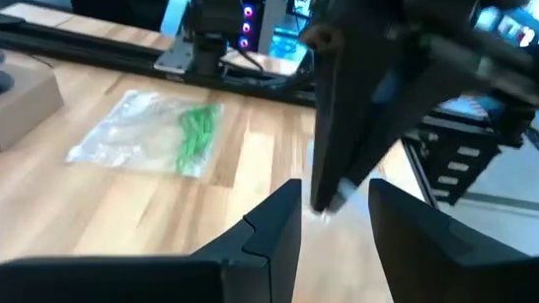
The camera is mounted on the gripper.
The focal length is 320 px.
Prompt: If the hand keeps moving straight where it points, how far until the fingertips are level with the small cardboard box near column 23, row 107? [millimetres] No need to be exact.
Response: approximately 265 mm

Prompt: From the wrist camera view, is the small cardboard box near column 23, row 107 on the gripper's left side? True or false?
Response: true

